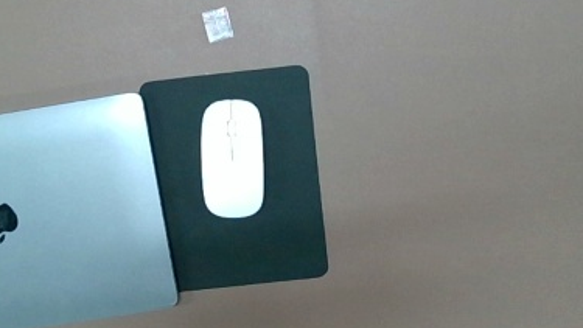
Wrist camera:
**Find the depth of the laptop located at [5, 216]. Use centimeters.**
It's about 57.7 centimeters away.

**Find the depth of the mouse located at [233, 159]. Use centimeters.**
It's about 57.6 centimeters away.

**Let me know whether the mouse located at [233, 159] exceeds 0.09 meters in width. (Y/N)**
N

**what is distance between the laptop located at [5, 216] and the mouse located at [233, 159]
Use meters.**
Somewhere around 0.227 meters.

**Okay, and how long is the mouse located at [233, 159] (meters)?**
Roughly 0.114 meters at its longest.

